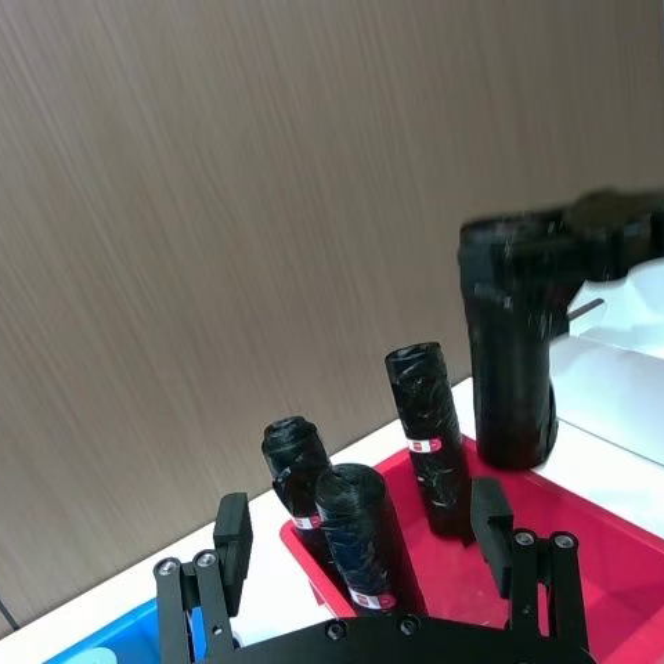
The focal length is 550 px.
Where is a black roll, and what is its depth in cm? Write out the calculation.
Position in the image: (361, 529)
Edges: (332, 555), (400, 532)
Size in pixels = sqrt((400 - 332)^2 + (555 - 532)^2) = 72 px
Actual size ≈ 4.0 cm
Depth = focal length * actual size / size in pixels = 550 * 4.0 / 72 = 30.6 cm
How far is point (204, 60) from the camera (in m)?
0.494
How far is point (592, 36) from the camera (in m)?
0.692
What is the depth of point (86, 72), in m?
0.454
